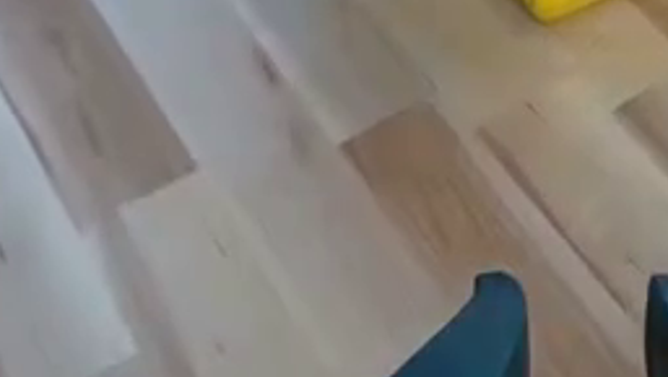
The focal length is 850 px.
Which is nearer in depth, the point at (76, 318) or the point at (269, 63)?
the point at (76, 318)

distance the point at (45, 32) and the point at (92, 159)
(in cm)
approximately 6.4 centimeters

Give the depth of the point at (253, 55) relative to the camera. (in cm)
approximately 33.3 centimeters

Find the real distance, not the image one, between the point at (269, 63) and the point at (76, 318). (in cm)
approximately 11.3 centimeters

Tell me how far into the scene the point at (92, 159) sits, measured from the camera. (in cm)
approximately 31.8 centimeters

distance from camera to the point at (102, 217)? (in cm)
approximately 30.5 centimeters

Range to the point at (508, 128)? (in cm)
approximately 30.4 centimeters

